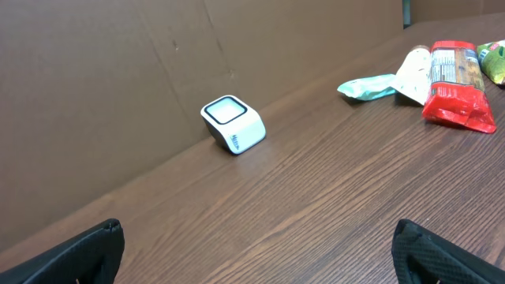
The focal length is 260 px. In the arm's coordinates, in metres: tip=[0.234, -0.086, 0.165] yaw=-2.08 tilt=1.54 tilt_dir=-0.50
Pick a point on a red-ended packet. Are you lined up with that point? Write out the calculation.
Red-ended packet: pixel (456, 105)
Spot straight below the gripper: below the image
Offset right in the image ≈ 0.260 m
Offset up in the image ≈ 0.278 m
Image right, in the arm's axes = (cos(yaw), sin(yaw)) = (cos(-2.08), sin(-2.08)) = (-0.487, -0.873)
Image up, in the arm's axes = (-sin(yaw), cos(yaw)) = (0.873, -0.487)
Move = offset right × image right + offset up × image up = 0.260 × (-0.487, -0.873) + 0.278 × (0.873, -0.487) = (0.116, -0.362) m
New position = tip + move = (0.234, -0.086) + (0.116, -0.362) = (0.350, -0.448) m
Distance to move = √(0.116² + (-0.362)²) = 0.380 m
Lined up (within 0.02 m)? 0.380 ≥ 0.02, so no
